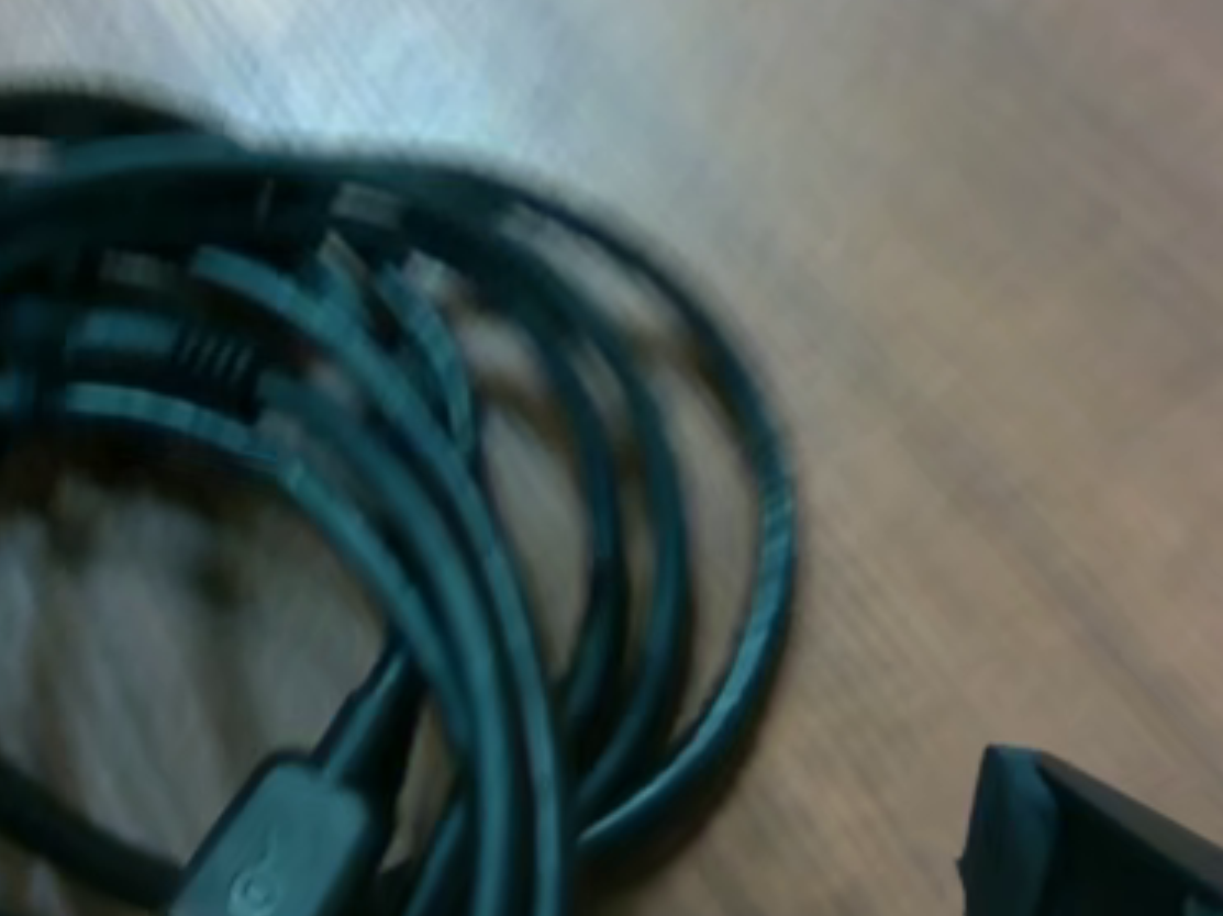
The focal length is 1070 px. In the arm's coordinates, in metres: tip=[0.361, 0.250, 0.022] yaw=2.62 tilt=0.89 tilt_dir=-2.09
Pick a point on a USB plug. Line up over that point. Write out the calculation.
USB plug: pixel (271, 891)
Going straight down, the gripper lands at: (475, 814)
Offset right in the image ≈ -0.019 m
Offset up in the image ≈ -0.007 m
Image right, in the arm's axes = (cos(yaw), sin(yaw)) = (cos(2.62), sin(2.62)) = (-0.867, 0.498)
Image up, in the arm's axes = (-sin(yaw), cos(yaw)) = (-0.498, -0.867)
Move = offset right * image right + offset up * image up = -0.019 * (-0.867, 0.498) + (-0.007) * (-0.498, -0.867) = (0.020, -0.003) m
New position = tip + move = (0.361, 0.250) + (0.020, -0.003) = (0.381, 0.247) m
Length of the move = sqrt(0.020^2 + (-0.003)^2) = 0.02022 m
Already lined up (within 0.02 m)? 0.02022 >= 0.02, so no
